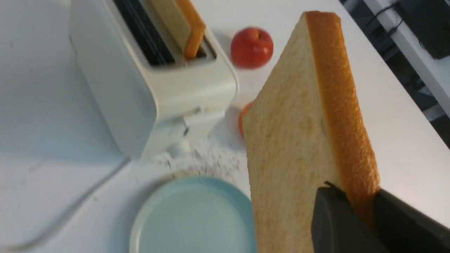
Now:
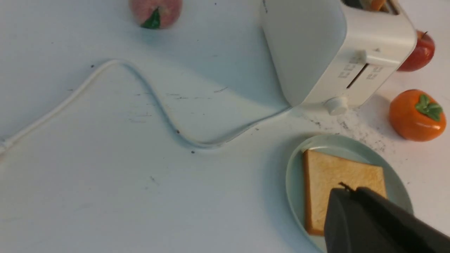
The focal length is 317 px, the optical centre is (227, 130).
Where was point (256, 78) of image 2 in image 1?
[85, 130]
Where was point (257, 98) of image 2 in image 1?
[90, 156]
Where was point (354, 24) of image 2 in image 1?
[164, 91]
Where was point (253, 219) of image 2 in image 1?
out of view
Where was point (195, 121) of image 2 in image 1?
[9, 220]
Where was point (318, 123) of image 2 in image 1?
[168, 163]
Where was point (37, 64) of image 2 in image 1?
out of view
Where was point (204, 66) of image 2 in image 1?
[10, 136]
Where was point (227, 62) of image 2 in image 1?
[42, 119]
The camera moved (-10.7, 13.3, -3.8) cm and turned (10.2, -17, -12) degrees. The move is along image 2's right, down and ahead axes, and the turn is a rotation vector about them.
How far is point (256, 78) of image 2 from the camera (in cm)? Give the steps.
Match in image 1: (85, 130)
Lens distortion: small
Corrected for the turn = (85, 130) rotated by (-10.2, 17, 12) degrees = (183, 167)
Disparity in y = 167 - 78 = 89 px
Pixels from centre = 167 - 130 = 37 px
Depth = (focal length * move down - pixels from centre * move ahead) / disparity = (317 * 13.3 - 37 * (-3.8)) / 89 = (4216.1 - (-140.6)) / 89 = 4356.7 / 89 = 49.0 cm
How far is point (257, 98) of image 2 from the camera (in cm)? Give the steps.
Match in image 1: (90, 156)
Lens distortion: small
Corrected for the turn = (90, 156) rotated by (-10.2, 17, 12) degrees = (181, 191)
Disparity in y = 191 - 98 = 93 px
Pixels from centre = 191 - 130 = 61 px
Depth = (focal length * move down - pixels from centre * move ahead) / disparity = (317 * 13.3 - 61 * (-3.8)) / 93 = (4216.1 - (-231.8)) / 93 = 4447.9 / 93 = 47.8 cm
